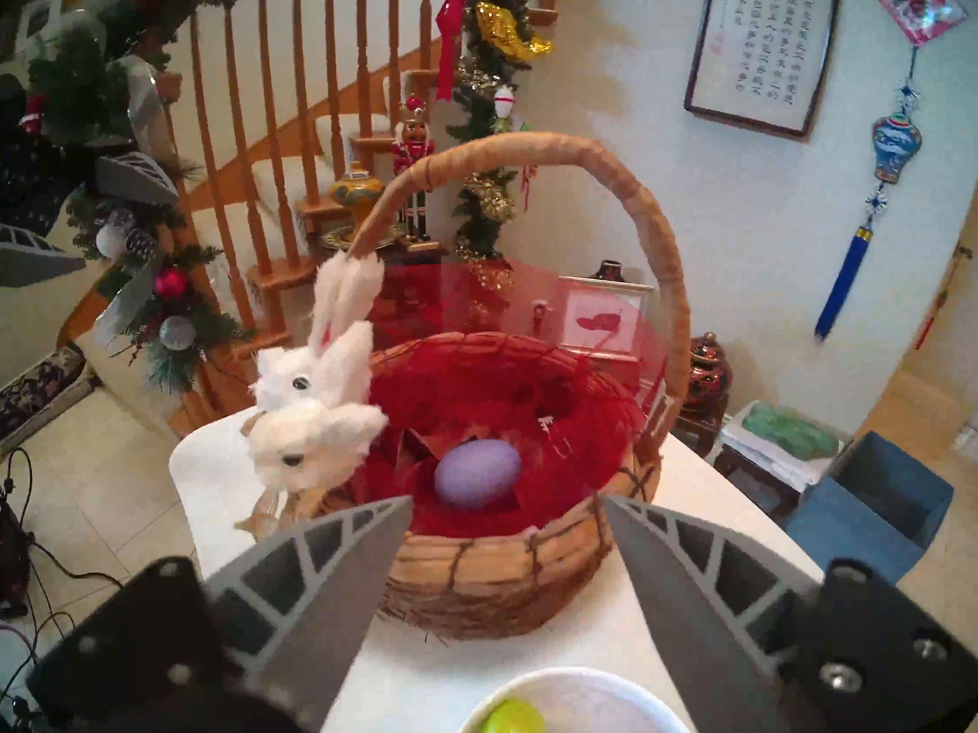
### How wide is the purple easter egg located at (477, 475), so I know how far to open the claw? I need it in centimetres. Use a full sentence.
The real width of the purple easter egg located at (477, 475) is roughly 5.3 cm.

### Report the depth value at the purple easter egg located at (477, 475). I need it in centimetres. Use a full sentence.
The range from the camera to the purple easter egg located at (477, 475) is 24.2 cm.

